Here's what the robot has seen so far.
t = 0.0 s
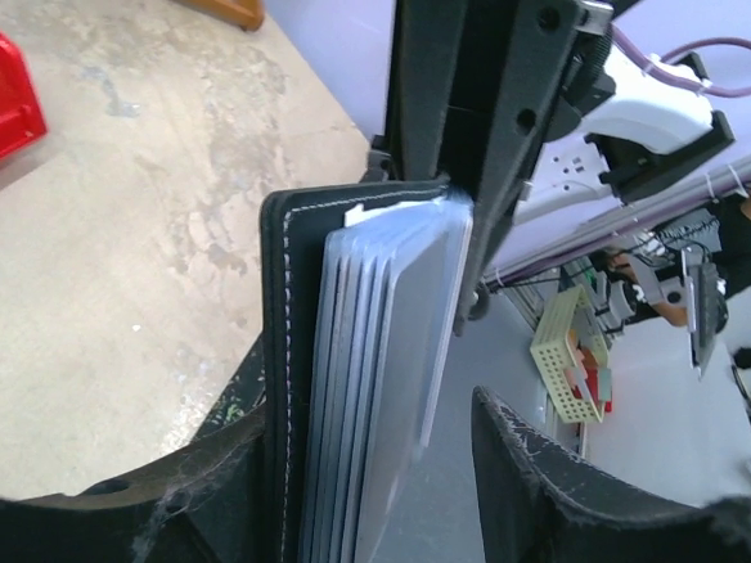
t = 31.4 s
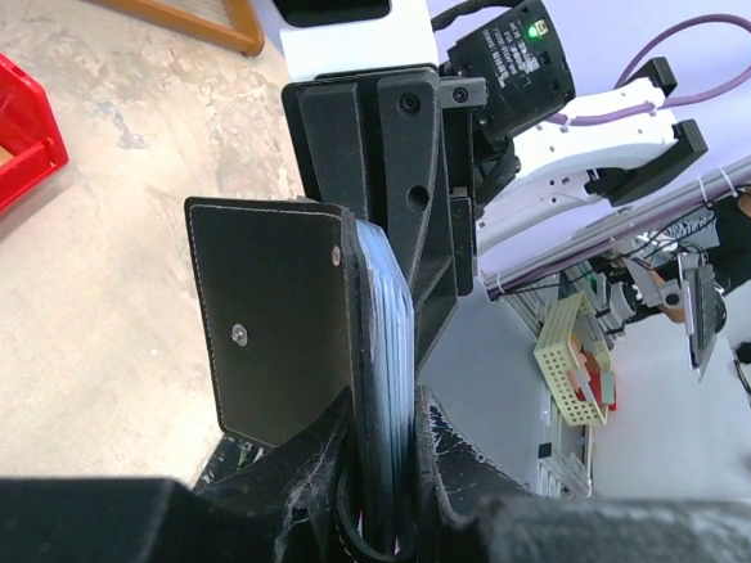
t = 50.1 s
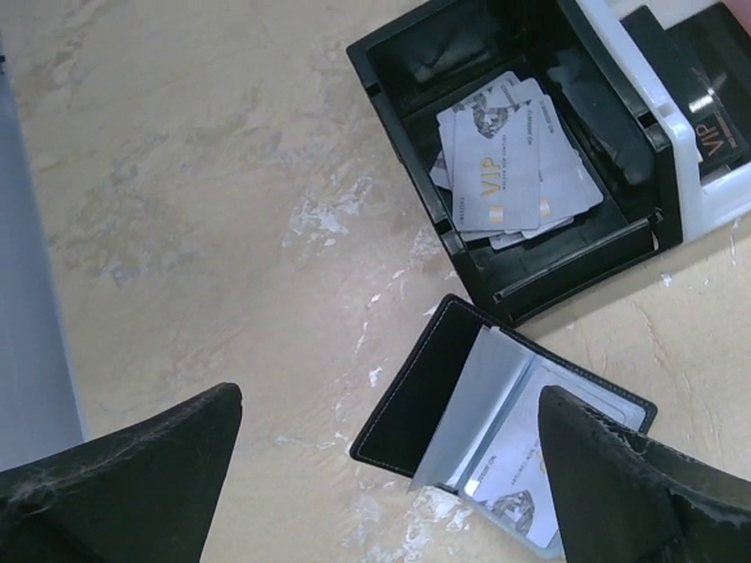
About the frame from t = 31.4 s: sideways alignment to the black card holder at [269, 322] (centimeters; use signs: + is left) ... 4.2
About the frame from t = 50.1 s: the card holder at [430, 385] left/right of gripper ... right
